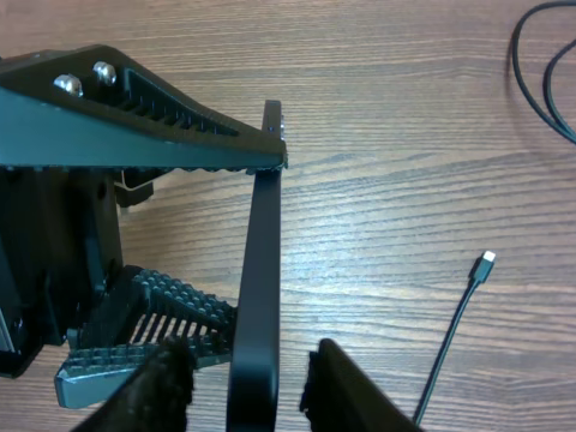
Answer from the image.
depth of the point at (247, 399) approximately 72 millimetres
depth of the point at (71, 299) approximately 149 millimetres
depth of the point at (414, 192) approximately 359 millimetres
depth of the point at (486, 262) approximately 338 millimetres
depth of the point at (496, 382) approximately 320 millimetres
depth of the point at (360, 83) approximately 387 millimetres
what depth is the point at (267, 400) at approximately 72 millimetres
